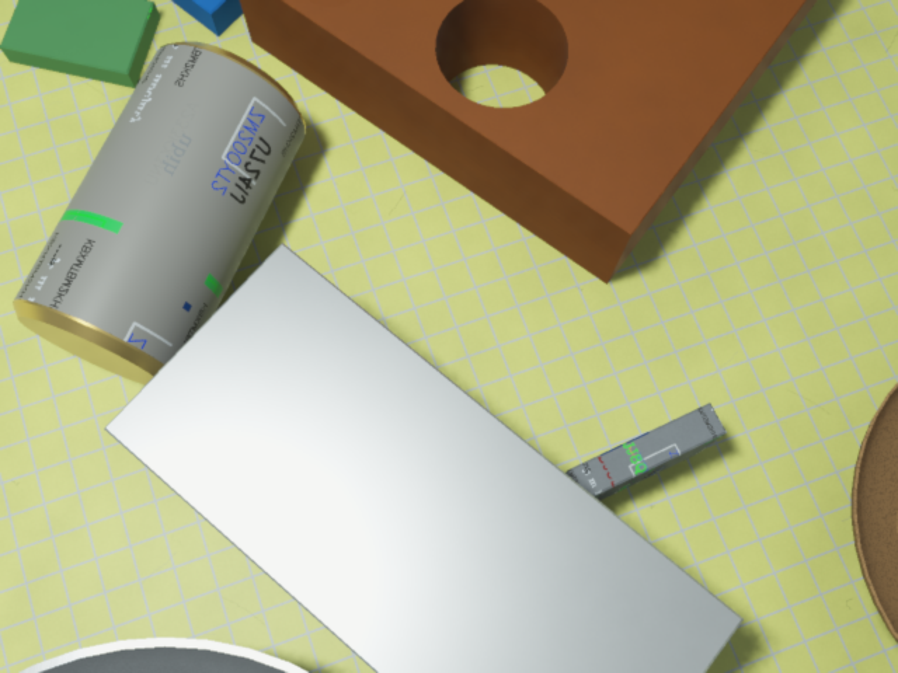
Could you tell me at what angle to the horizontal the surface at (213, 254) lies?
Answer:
About 63 degrees.
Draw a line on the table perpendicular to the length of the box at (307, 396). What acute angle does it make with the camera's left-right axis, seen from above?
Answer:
About 54 degrees.
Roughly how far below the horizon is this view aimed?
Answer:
About 73 degrees.
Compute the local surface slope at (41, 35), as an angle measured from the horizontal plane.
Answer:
About 0 degrees.
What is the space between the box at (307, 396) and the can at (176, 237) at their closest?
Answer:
About 0.5 inches.
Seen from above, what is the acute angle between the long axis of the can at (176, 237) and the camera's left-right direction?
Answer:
About 68 degrees.
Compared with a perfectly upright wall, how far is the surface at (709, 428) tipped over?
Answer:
About 89 degrees.
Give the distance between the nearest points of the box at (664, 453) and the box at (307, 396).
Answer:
About 0.2 inches.
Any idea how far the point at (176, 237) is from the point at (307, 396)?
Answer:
About 3.4 inches.
